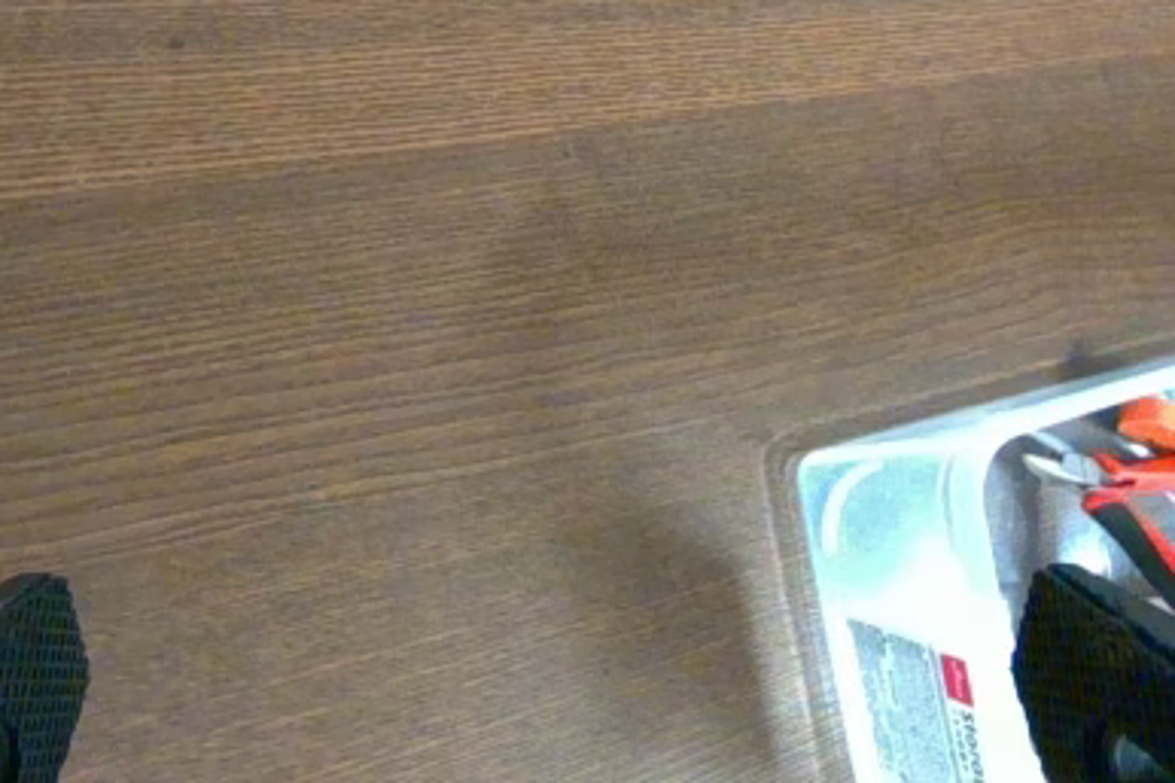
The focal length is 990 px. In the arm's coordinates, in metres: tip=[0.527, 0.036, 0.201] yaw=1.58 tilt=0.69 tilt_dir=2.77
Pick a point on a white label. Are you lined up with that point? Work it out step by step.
White label: pixel (914, 680)
Going straight down, the gripper lands at: (346, 509)
Gap right in the image ≈ 0.157 m
Gap up in the image ≈ -0.046 m
Image right, in the arm's axes = (cos(yaw), sin(yaw)) = (cos(1.58), sin(1.58)) = (-0.009, 1.000)
Image up, in the arm's axes = (-sin(yaw), cos(yaw)) = (-1.000, -0.009)
Move = gap right × image right + gap up × image up = 0.157 × (-0.009, 1.000) + (-0.046) × (-1.000, -0.009) = (0.045, 0.157) m
New position = tip + move = (0.527, 0.036) + (0.045, 0.157) = (0.572, 0.193) m
Length of the move = √(0.045² + 0.157²) = 0.163 m
Lined up (within 0.02 m)? 0.163 ≥ 0.02, so no
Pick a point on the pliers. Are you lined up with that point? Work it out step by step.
Pliers: pixel (1173, 473)
Going straight down, the gripper lands at: (346, 509)
Gap right in the image ≈ 0.304 m
Gap up in the image ≈ 0.010 m
Image right, in the arm's axes = (cos(yaw), sin(yaw)) = (cos(1.58), sin(1.58)) = (-0.009, 1.000)
Image up, in the arm's axes = (-sin(yaw), cos(yaw)) = (-1.000, -0.009)
Move = gap right × image right + gap up × image up = 0.304 × (-0.009, 1.000) + 0.010 × (-1.000, -0.009) = (-0.013, 0.304) m
New position = tip + move = (0.527, 0.036) + (-0.013, 0.304) = (0.514, 0.340) m
Length of the move = √((-0.013)² + 0.304²) = 0.304 m
Lined up (within 0.02 m)? 0.304 ≥ 0.02, so no
